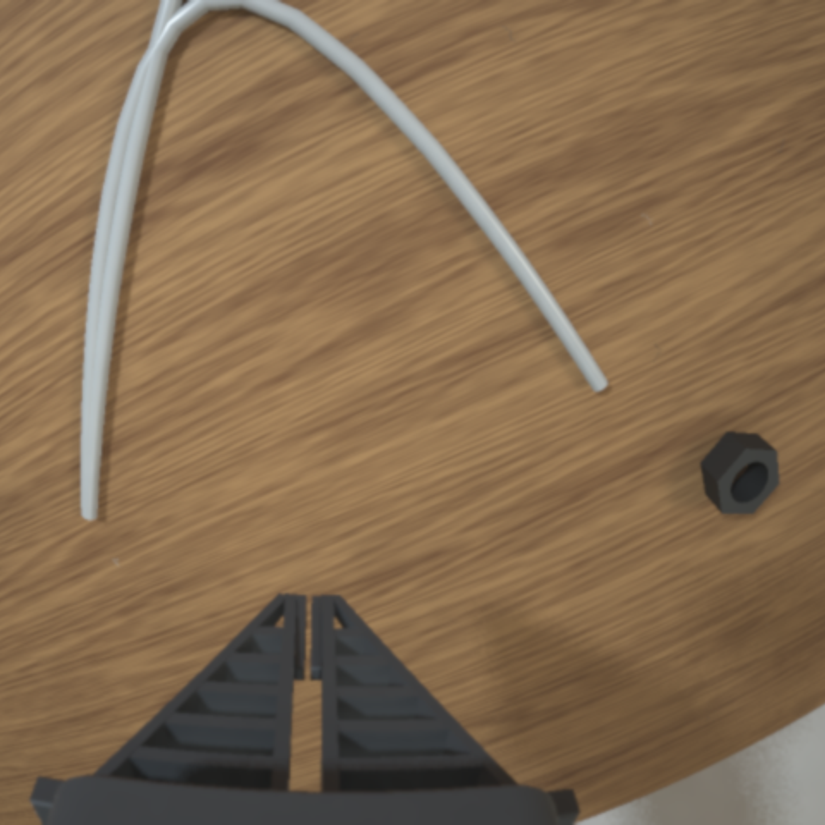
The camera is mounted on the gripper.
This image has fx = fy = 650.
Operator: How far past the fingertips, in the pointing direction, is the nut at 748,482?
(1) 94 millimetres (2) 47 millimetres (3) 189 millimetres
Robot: (1)
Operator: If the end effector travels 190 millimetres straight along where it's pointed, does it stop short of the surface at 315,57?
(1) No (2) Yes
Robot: (1)
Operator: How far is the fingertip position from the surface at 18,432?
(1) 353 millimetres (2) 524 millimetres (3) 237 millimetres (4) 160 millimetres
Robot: (4)
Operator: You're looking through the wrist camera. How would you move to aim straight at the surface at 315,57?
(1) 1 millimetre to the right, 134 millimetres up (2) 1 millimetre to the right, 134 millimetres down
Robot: (1)
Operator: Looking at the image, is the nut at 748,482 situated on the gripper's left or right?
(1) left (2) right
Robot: (2)
